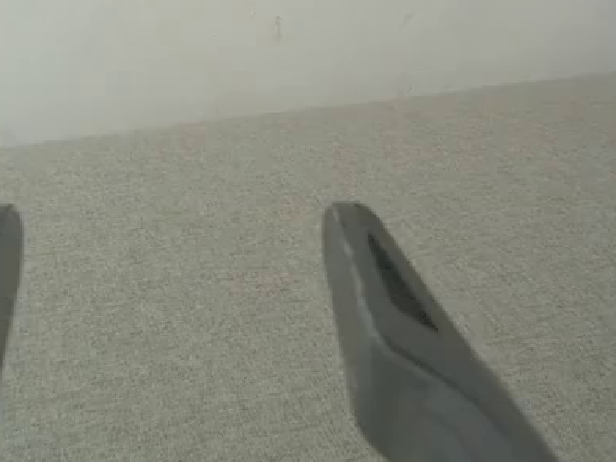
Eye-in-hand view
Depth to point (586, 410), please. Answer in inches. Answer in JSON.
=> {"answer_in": 10.6}
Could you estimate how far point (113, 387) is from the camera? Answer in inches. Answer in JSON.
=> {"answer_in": 10.3}
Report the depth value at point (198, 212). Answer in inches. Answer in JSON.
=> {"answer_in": 13.6}
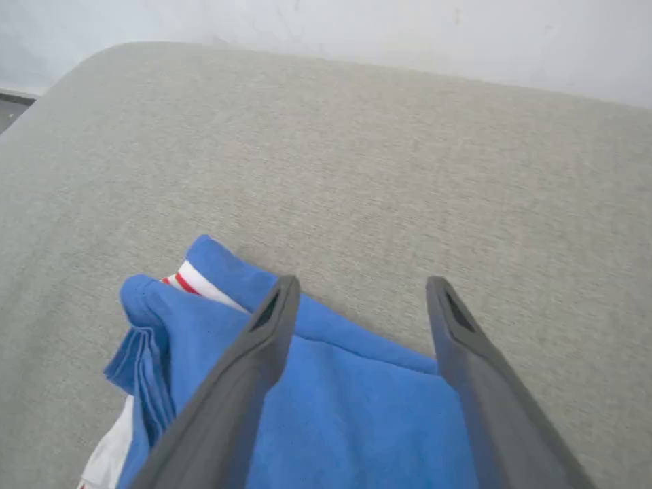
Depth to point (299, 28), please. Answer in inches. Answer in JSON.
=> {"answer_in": 20.5}
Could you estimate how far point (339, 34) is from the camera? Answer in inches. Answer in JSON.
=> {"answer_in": 19.5}
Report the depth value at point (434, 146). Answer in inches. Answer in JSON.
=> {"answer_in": 11.1}
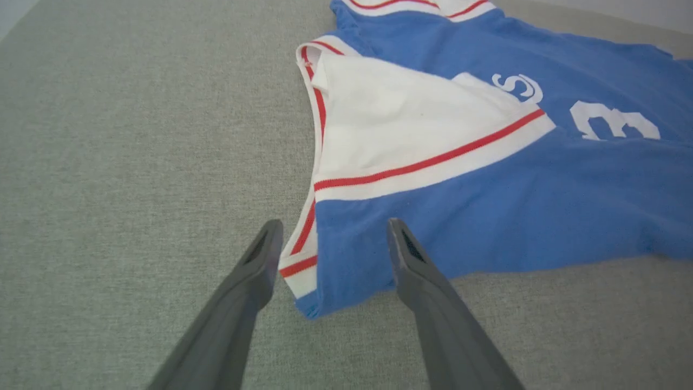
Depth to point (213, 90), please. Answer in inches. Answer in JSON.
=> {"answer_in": 7.5}
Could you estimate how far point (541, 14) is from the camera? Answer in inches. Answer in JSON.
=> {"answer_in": 12.2}
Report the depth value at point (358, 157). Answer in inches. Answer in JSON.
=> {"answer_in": 6.0}
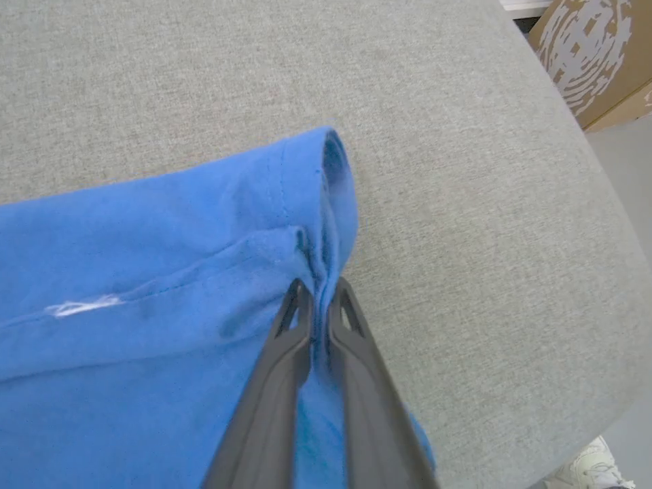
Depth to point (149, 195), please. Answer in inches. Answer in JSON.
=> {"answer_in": 5.7}
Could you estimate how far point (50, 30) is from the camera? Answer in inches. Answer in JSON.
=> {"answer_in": 7.3}
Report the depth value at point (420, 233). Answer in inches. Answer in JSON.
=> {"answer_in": 7.2}
